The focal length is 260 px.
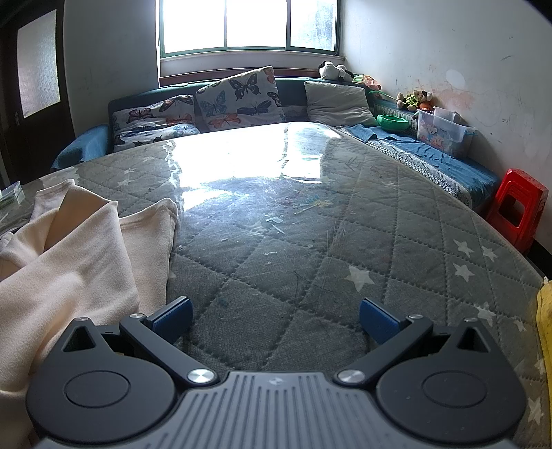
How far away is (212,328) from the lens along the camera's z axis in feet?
0.48

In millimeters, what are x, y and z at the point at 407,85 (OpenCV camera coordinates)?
(1179, -1394, 1776)

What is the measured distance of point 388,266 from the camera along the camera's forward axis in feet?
0.61

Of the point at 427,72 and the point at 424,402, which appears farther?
the point at 427,72

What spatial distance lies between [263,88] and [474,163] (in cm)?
163.0

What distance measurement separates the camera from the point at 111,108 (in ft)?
4.66

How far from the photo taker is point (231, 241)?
21.1 cm

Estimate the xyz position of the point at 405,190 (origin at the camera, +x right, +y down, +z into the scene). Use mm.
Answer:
(163, -64, 291)

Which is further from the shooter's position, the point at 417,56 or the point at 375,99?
the point at 375,99

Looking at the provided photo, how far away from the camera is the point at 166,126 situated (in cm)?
145.9

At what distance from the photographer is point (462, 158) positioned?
1.40 m

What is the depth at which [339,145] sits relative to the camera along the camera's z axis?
1.375 feet

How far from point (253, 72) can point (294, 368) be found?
6.462 feet

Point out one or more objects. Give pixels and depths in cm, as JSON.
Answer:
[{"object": "worktop", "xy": [310, 241], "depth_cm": 21.0}]

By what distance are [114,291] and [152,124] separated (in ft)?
5.59

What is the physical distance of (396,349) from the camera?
66mm

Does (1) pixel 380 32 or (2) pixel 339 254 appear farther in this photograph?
(1) pixel 380 32

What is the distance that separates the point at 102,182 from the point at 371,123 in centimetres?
200.5
